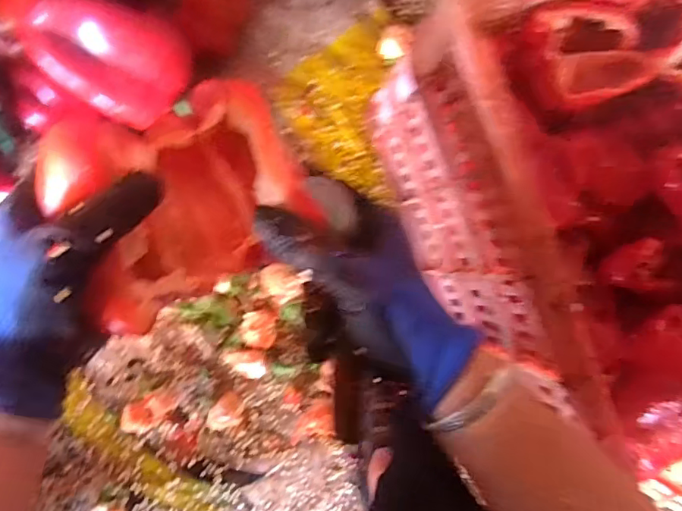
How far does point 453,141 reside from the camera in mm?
426

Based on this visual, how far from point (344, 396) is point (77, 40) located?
37.9 centimetres

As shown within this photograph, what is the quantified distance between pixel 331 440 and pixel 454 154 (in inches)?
13.74

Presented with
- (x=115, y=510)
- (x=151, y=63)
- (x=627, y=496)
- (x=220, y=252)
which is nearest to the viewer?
(x=627, y=496)

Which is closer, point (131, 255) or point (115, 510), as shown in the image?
point (131, 255)

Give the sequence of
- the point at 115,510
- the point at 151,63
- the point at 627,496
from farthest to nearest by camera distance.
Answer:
the point at 115,510 → the point at 151,63 → the point at 627,496

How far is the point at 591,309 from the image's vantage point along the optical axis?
516 millimetres

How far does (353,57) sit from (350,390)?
1.330ft

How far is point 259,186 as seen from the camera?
0.309m

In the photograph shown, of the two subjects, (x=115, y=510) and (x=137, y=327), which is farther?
(x=115, y=510)

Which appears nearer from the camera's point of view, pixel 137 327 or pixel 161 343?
pixel 137 327

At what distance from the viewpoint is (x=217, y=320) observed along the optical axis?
56.0 cm

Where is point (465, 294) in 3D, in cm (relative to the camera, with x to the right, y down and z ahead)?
(12.2, 4.2, 52.9)

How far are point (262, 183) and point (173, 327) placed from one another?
0.306 metres

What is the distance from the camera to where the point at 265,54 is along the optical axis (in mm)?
594

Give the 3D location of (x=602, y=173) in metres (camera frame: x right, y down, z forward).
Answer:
(0.235, -0.071, 0.497)

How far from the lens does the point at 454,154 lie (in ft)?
1.409

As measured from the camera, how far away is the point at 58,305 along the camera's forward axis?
0.248 m

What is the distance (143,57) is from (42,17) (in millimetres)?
85

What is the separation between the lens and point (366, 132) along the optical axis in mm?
600

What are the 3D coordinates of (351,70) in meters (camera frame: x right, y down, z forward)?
(0.009, -0.200, 0.598)

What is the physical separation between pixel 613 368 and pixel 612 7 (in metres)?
0.316

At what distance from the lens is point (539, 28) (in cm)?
48.5
